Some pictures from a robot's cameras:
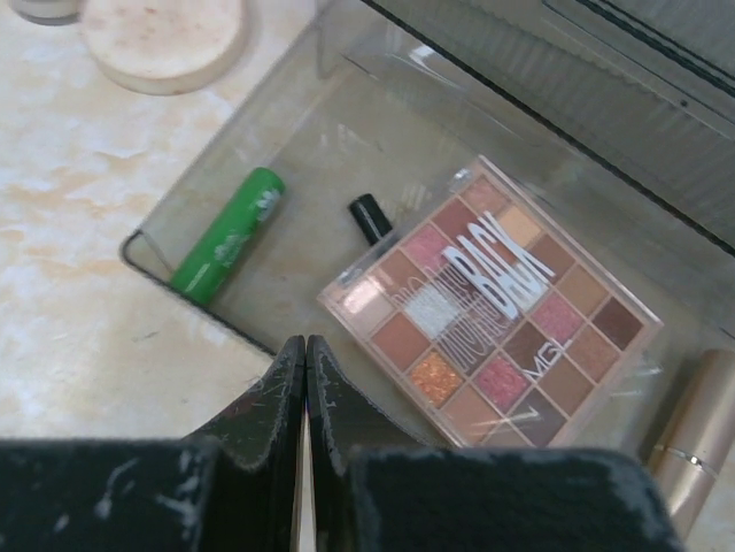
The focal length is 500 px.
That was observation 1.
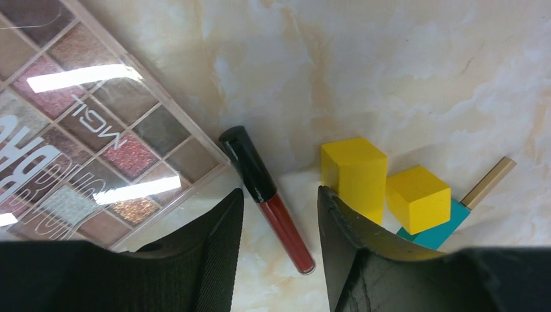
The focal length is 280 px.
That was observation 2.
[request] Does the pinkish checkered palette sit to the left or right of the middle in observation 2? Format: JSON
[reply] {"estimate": "left"}
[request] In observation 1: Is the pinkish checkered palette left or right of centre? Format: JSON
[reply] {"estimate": "right"}
